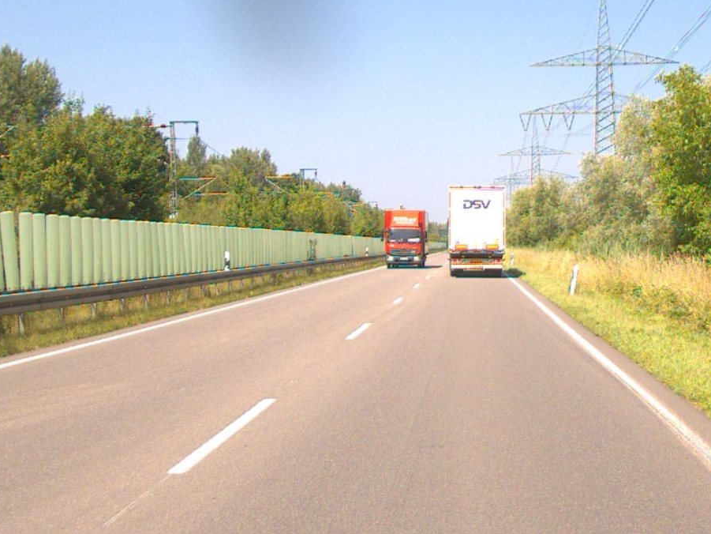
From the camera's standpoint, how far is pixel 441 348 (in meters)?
18.9

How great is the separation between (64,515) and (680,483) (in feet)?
12.6

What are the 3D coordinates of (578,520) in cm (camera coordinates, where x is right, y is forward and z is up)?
(125, 708, -136)

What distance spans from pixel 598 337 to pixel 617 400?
847 cm

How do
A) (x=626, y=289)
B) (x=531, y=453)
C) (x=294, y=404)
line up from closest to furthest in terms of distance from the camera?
(x=531, y=453) < (x=294, y=404) < (x=626, y=289)

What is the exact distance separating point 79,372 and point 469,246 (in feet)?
136

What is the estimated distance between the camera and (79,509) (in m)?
7.66

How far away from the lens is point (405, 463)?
908 cm

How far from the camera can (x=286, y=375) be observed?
49.7 feet

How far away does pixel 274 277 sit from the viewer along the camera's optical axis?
4713 centimetres

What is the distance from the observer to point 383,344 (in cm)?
1982

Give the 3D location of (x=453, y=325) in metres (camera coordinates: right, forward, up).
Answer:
(1.84, 24.01, -1.06)

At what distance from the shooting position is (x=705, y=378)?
45.3 ft

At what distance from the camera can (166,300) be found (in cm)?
3130

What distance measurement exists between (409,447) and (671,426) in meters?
2.54

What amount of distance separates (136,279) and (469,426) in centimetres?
1840

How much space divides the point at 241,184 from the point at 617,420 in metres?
53.6

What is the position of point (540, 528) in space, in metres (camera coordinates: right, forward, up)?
(1.02, 6.99, -1.37)

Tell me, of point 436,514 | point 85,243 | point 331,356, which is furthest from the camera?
point 85,243

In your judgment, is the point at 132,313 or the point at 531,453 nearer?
the point at 531,453

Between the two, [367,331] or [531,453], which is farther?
[367,331]

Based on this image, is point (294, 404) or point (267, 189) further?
point (267, 189)

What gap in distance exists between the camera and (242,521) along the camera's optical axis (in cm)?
721
